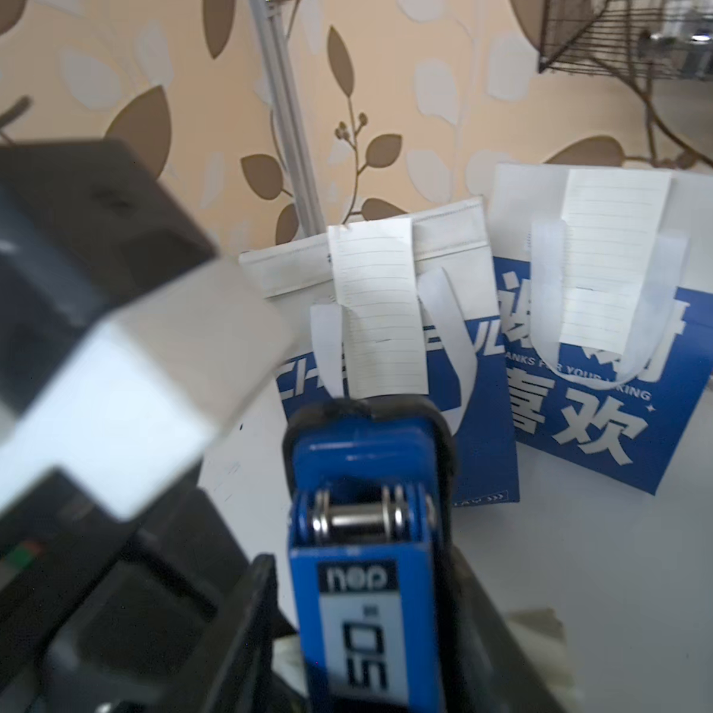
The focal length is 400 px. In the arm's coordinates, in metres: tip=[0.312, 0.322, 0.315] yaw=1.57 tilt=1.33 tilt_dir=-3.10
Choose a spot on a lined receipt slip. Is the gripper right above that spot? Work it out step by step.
Lined receipt slip: at (610, 259)
Going straight down, the gripper lands at: (350, 576)
Error right in the picture: about 0.204 m
Error up in the picture: about 0.265 m
Picture right, in the arm's axes = (cos(yaw), sin(yaw)) = (cos(1.57), sin(1.57)) = (0.001, 1.000)
Picture up, in the arm's axes = (-sin(yaw), cos(yaw)) = (-1.000, 0.001)
Move = error right * picture right + error up * picture up = 0.204 * (0.001, 1.000) + 0.265 * (-1.000, 0.001) = (-0.265, 0.204) m
Target = tip + move = (0.312, 0.322) + (-0.265, 0.204) = (0.047, 0.526) m
Distance to move = sqrt((-0.265)^2 + 0.204^2) = 0.334 m
Lined up (within 0.02 m)? 0.334 >= 0.02, so no
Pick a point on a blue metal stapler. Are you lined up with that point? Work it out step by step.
Blue metal stapler: at (363, 586)
Going straight down, the gripper lands at: (350, 576)
Error right in the picture: about 0.007 m
Error up in the picture: about -0.011 m
Picture right, in the arm's axes = (cos(yaw), sin(yaw)) = (cos(1.57), sin(1.57)) = (0.001, 1.000)
Picture up, in the arm's axes = (-sin(yaw), cos(yaw)) = (-1.000, 0.001)
Move = error right * picture right + error up * picture up = 0.007 * (0.001, 1.000) + (-0.011) * (-1.000, 0.001) = (0.011, 0.007) m
Target = tip + move = (0.312, 0.322) + (0.011, 0.007) = (0.323, 0.329) m
Distance to move = sqrt(0.011^2 + 0.007^2) = 0.013 m
Lined up (within 0.02 m)? 0.013 < 0.02, so yes
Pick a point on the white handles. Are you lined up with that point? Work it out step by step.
White handles: at (546, 277)
Going straight down, the gripper lands at: (350, 576)
Error right in the picture: about 0.156 m
Error up in the picture: about 0.271 m
Picture right, in the arm's axes = (cos(yaw), sin(yaw)) = (cos(1.57), sin(1.57)) = (0.001, 1.000)
Picture up, in the arm's axes = (-sin(yaw), cos(yaw)) = (-1.000, 0.001)
Move = error right * picture right + error up * picture up = 0.156 * (0.001, 1.000) + 0.271 * (-1.000, 0.001) = (-0.271, 0.156) m
Target = tip + move = (0.312, 0.322) + (-0.271, 0.156) = (0.041, 0.478) m
Distance to move = sqrt((-0.271)^2 + 0.156^2) = 0.313 m
Lined up (within 0.02 m)? 0.313 >= 0.02, so no
